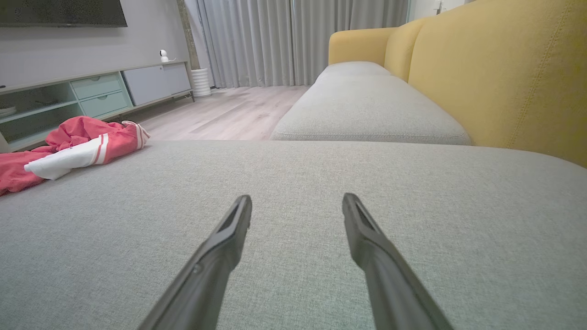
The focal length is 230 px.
the garment near (74, 151) distance from lens (m)	0.39
deeper object, the low cabinet near (92, 92) vs the spot at pixel (485, 158)	low cabinet near (92, 92)
deeper of the spot at pixel (373, 281) and the spot at pixel (415, 16)	spot at pixel (415, 16)
the spot at pixel (270, 32) compared to the spot at pixel (414, 79), nearer	spot at pixel (414, 79)
